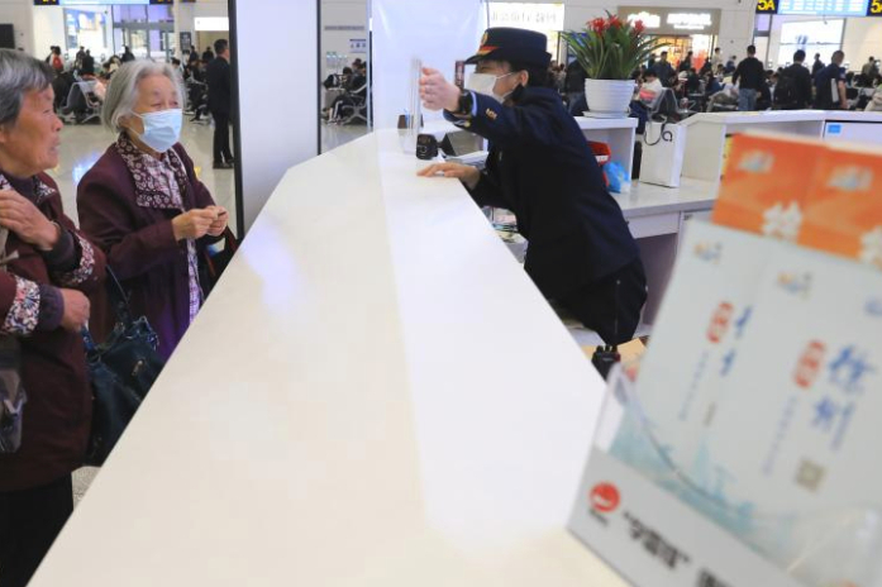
Report the longest visible dimension of the black handbag @ column 118, row 375.
A) 39cm
B) 26cm
A
Could you figure out which of the black trousers @ column 610, row 304 and the black handbag @ column 118, row 375 is farther away?
A) the black trousers
B) the black handbag
A
Judging from the image, how far is the elderly woman wearing face mask @ column 151, row 206 from the black trousers @ column 610, row 304?
A) 120cm
B) 70cm
A
